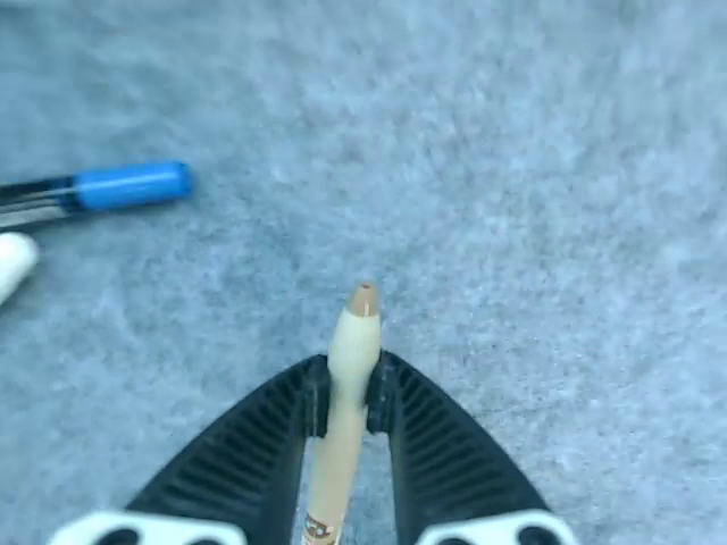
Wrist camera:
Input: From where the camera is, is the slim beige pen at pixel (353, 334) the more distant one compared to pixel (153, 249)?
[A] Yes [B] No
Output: [B] No
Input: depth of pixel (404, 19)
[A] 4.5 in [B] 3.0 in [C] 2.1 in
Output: [A] 4.5 in
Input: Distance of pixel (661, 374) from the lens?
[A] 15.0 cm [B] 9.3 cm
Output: [A] 15.0 cm
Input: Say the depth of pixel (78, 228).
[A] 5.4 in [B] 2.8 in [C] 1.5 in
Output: [A] 5.4 in
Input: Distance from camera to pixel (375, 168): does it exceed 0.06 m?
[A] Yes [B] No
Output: [A] Yes
